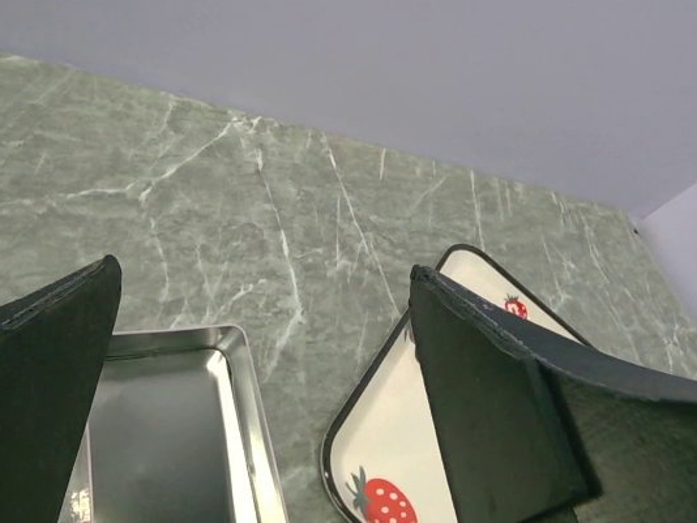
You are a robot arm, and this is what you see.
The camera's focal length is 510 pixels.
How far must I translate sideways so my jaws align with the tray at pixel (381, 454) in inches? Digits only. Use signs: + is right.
+3.4
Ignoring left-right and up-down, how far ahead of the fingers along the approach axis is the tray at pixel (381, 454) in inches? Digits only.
1.3
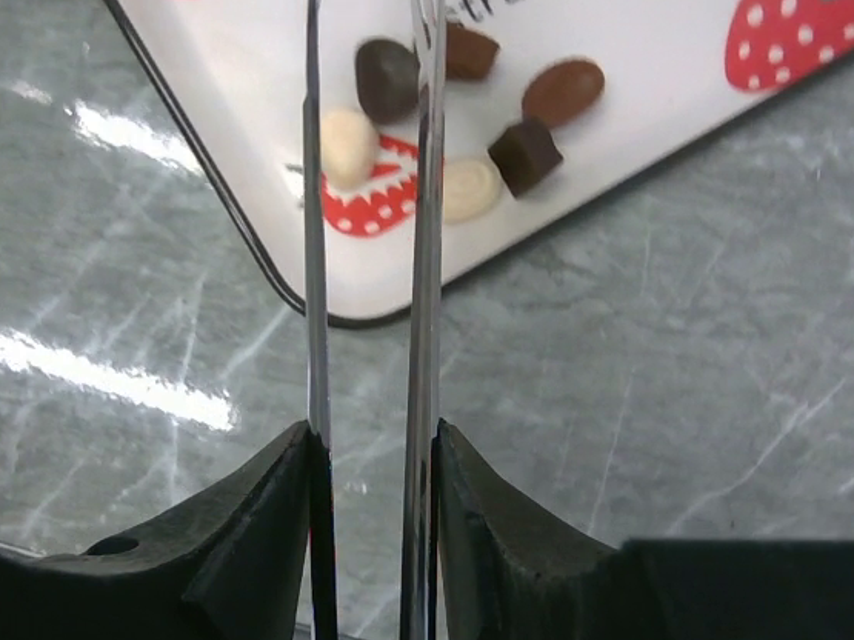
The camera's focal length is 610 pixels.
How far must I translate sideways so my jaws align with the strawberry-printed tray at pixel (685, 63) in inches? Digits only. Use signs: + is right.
+5.4
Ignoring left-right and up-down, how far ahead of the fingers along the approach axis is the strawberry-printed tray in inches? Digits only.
7.9
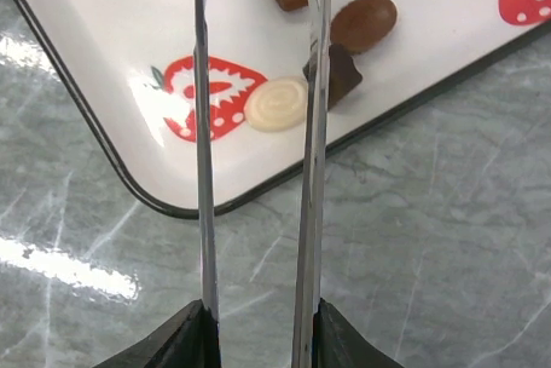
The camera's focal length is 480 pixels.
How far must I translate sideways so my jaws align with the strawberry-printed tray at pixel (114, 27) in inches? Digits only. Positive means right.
-3.3
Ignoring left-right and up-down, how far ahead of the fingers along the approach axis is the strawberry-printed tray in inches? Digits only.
6.8
